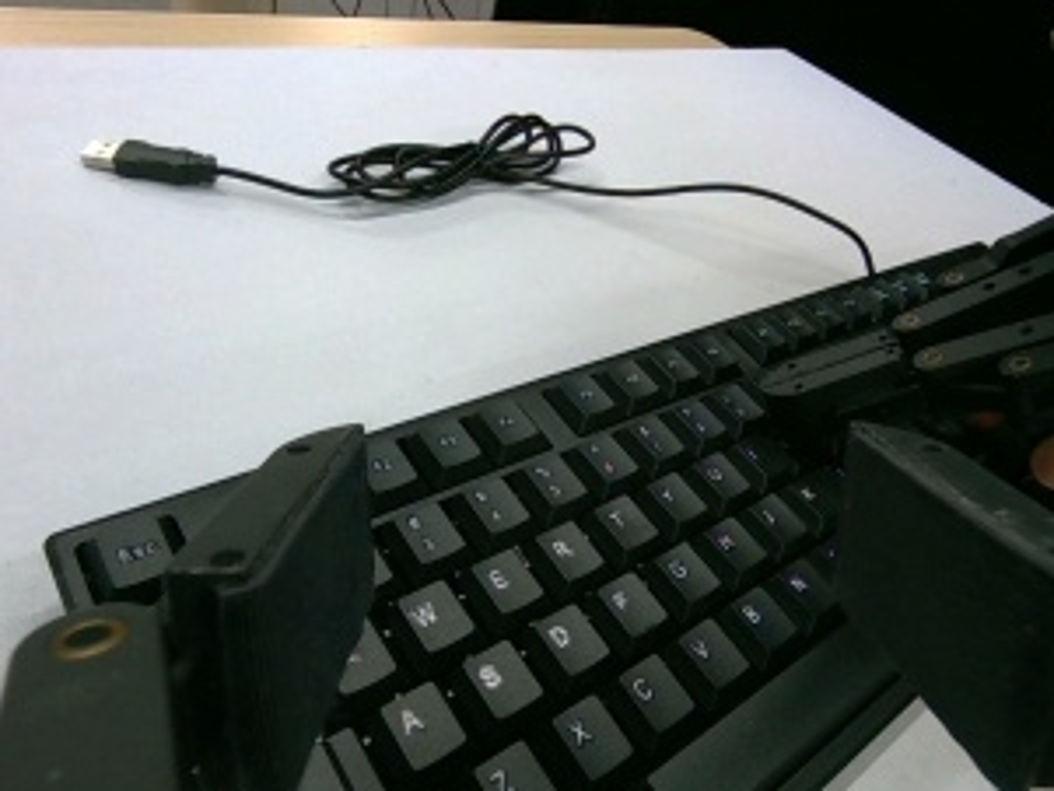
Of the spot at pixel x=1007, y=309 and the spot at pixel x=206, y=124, the spot at pixel x=1007, y=309 is higher.
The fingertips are 9 centimeters off the work surface.
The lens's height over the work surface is 16 centimeters.
